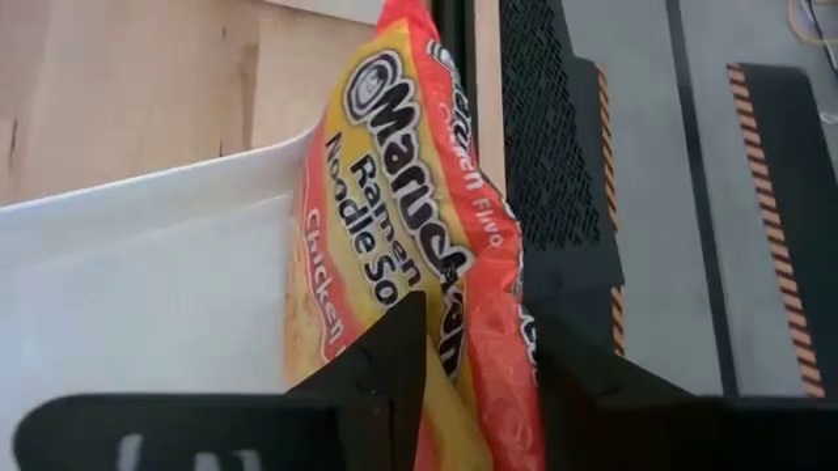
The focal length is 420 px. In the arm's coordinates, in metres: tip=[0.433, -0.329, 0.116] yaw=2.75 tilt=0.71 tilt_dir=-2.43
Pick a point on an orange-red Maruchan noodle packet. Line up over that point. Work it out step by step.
Orange-red Maruchan noodle packet: pixel (419, 223)
Where the gripper would land: (366, 328)
Gap right in the picture ≈ -0.015 m, after correcting for the viewing angle (in raw pixels, the point is right of the landing spot)
Gap up in the picture ≈ 0.020 m
Picture right, in the arm's axes = (cos(yaw), sin(yaw)) = (cos(2.75), sin(2.75)) = (-0.924, 0.382)
Picture up, in the arm's axes = (-sin(yaw), cos(yaw)) = (-0.382, -0.924)
Move = gap right × picture right + gap up × picture up = -0.015 × (-0.924, 0.382) + 0.020 × (-0.382, -0.924) = (0.006, -0.024) m
Target = tip + move = (0.433, -0.329) + (0.006, -0.024) = (0.439, -0.353) m
Length of the move = √(0.006² + (-0.024)²) = 0.025 m
Lined up already (within 0.02 m)? 0.025 ≥ 0.02, so no
